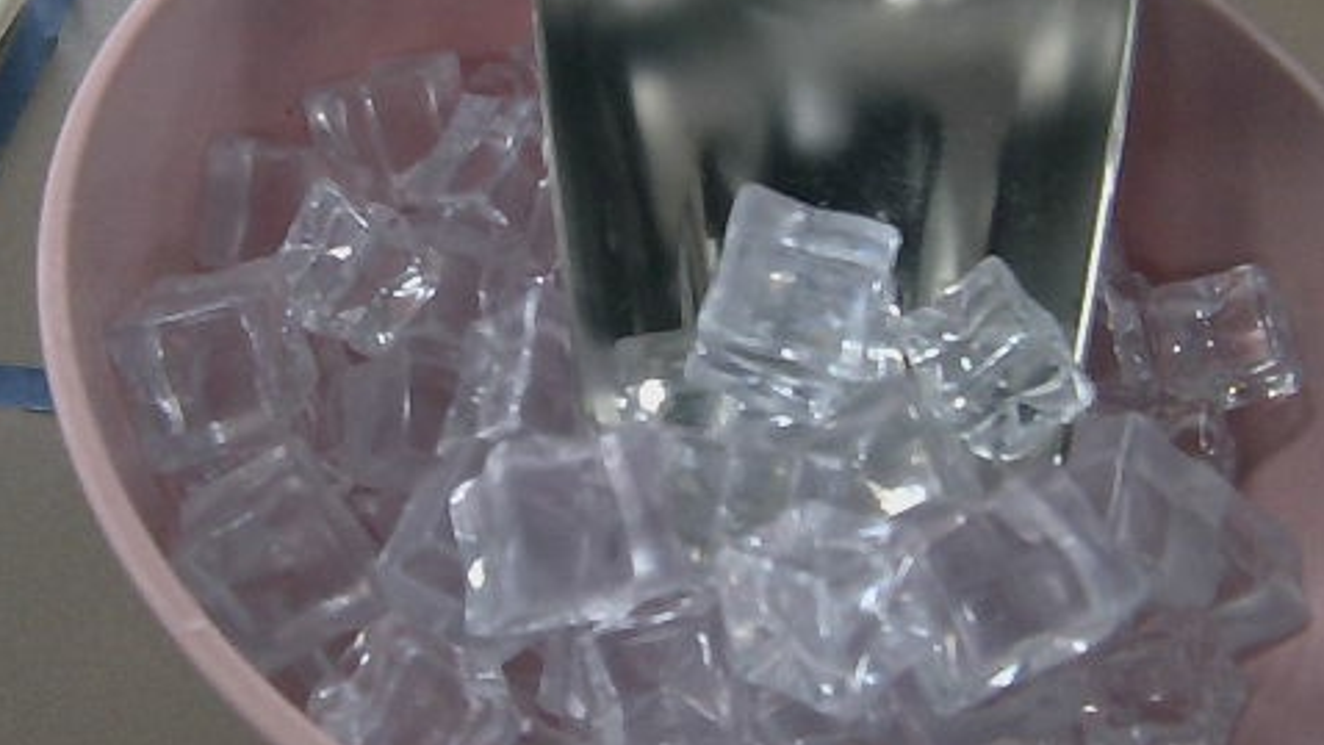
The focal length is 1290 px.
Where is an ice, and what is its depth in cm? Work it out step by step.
Location: (209, 358)
Opposite edges: (182, 274), (244, 449)
Apparent size = sqrt((244 - 182)^2 + (449 - 274)^2) = 186 px
True size: about 2.8 cm
Distance = focal length * true size / apparent size = 1290 * 2.8 / 186 = 19.4 cm
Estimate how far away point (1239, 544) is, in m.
0.19
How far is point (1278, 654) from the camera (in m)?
0.18
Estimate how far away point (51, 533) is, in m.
0.25
